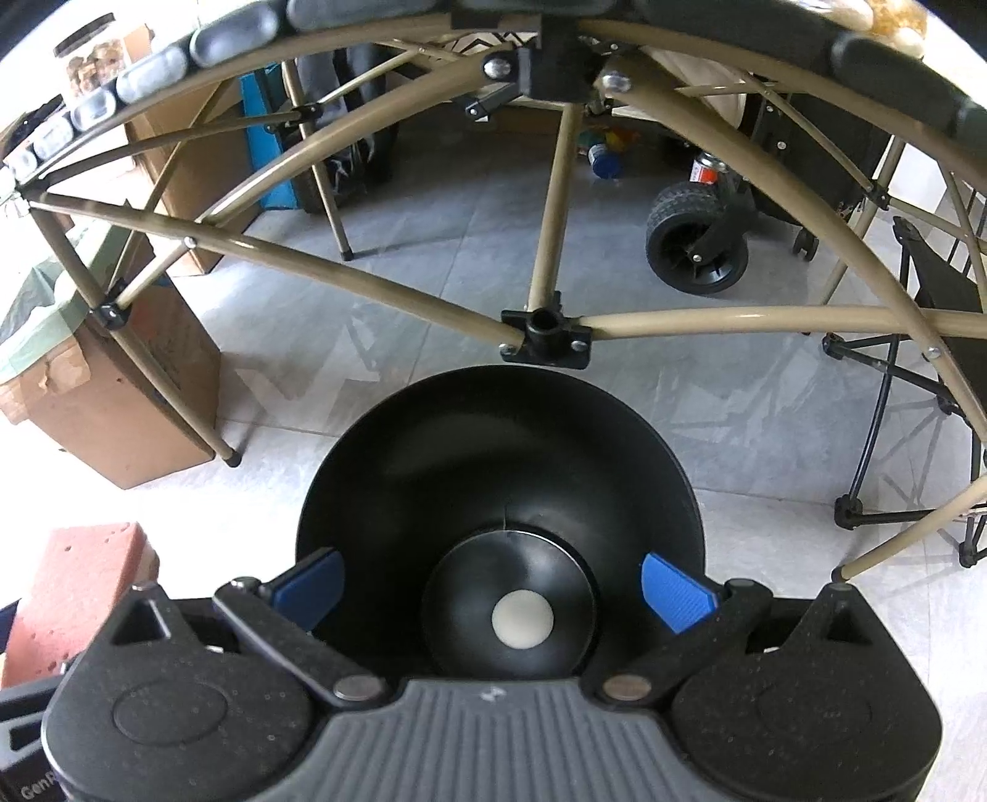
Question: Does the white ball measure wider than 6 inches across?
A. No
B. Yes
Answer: A

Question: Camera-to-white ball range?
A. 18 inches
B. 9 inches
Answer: A

